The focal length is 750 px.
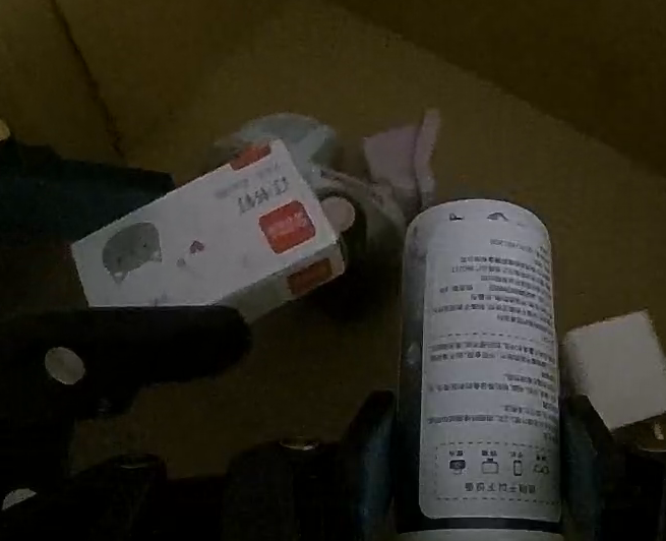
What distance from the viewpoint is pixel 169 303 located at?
0.509 ft

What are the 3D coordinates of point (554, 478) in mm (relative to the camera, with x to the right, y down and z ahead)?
(37, 36, 123)

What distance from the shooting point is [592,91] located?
22.5 cm

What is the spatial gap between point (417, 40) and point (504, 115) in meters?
0.044

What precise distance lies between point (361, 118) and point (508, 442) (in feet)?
0.523

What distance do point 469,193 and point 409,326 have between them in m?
0.110

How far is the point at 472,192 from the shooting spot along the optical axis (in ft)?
0.795

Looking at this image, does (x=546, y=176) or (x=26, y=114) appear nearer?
(x=26, y=114)

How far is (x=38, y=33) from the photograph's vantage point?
0.637 feet

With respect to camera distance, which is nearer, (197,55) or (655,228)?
(655,228)

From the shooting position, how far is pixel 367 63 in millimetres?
268

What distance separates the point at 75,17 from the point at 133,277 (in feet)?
0.296

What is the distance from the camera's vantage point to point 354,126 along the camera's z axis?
0.257 metres

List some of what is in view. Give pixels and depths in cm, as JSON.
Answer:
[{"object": "cat drawing", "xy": [132, 249], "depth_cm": 16.2}, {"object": "white cube-shaped charger", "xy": [624, 370], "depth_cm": 18.3}]

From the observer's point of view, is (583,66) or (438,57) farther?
(438,57)

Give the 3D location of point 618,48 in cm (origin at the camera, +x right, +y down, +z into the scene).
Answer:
(8.1, -6.4, 20.2)

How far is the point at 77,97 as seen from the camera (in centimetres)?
22.3

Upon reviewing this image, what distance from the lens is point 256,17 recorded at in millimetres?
277
